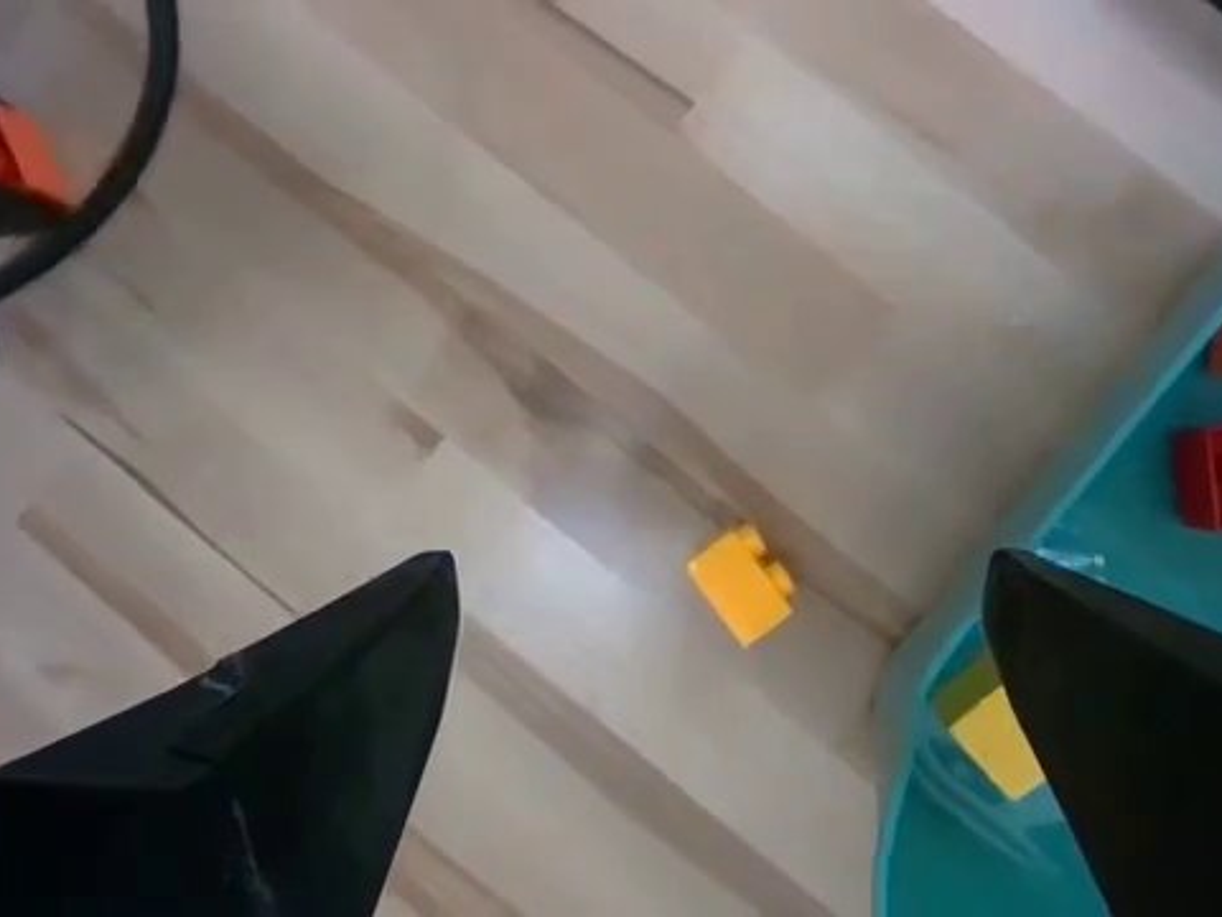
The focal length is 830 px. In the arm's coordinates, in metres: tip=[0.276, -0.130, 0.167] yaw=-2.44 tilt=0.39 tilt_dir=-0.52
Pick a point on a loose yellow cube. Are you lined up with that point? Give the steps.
Loose yellow cube: pixel (742, 584)
Spot straight below the gripper: (767, 508)
Offset right in the picture ~ -0.007 m
Offset up in the picture ~ -0.021 m
Picture right, in the arm's axes = (cos(yaw), sin(yaw)) = (cos(-2.44), sin(-2.44)) = (-0.764, -0.645)
Picture up, in the arm's axes = (-sin(yaw), cos(yaw)) = (0.645, -0.764)
Move = offset right * picture right + offset up * picture up = -0.007 * (-0.764, -0.645) + (-0.021) * (0.645, -0.764) = (-0.008, 0.021) m
New position = tip + move = (0.276, -0.130) + (-0.008, 0.021) = (0.268, -0.109) m
Length of the move = sqrt((-0.008)**2 + 0.021**2) = 0.022 m
Lined up (within 0.02 m)? 0.022 >= 0.02, so no
